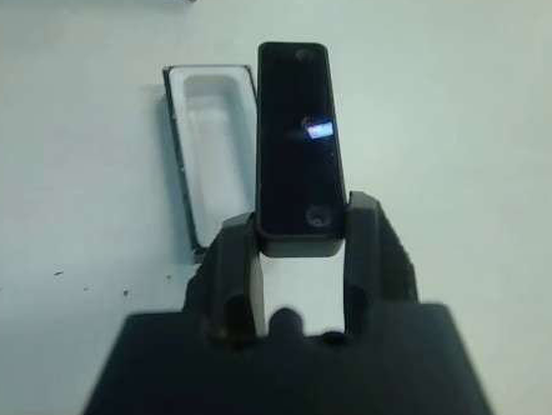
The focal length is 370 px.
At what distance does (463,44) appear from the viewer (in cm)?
29.5

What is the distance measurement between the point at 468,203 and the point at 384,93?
0.312 feet

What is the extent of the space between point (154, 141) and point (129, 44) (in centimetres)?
6.8

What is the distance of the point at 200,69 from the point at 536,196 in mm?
239

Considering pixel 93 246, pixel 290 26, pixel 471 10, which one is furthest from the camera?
pixel 471 10

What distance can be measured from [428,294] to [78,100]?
226 mm

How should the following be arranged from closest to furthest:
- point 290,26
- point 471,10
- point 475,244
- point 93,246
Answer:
point 93,246 → point 475,244 → point 290,26 → point 471,10

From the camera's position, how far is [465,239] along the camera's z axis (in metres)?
0.228

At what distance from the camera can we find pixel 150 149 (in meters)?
0.210

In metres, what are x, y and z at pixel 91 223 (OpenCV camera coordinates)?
(-0.091, 0.008, 0.189)

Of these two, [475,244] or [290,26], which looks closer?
[475,244]

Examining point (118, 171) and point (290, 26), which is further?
point (290, 26)

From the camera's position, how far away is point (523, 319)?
215 mm

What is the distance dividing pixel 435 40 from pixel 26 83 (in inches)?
10.99

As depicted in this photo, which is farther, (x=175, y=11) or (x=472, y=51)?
(x=472, y=51)

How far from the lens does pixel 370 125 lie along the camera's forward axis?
0.247 m

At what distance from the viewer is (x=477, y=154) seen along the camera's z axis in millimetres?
256

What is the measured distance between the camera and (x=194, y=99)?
0.214 meters

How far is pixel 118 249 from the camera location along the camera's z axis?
0.187 m

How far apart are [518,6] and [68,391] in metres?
0.438

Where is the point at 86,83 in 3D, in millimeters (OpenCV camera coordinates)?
(-106, -70, 218)

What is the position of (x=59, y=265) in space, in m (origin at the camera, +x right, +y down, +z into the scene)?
(-0.102, 0.028, 0.179)

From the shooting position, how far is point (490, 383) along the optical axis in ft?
0.646
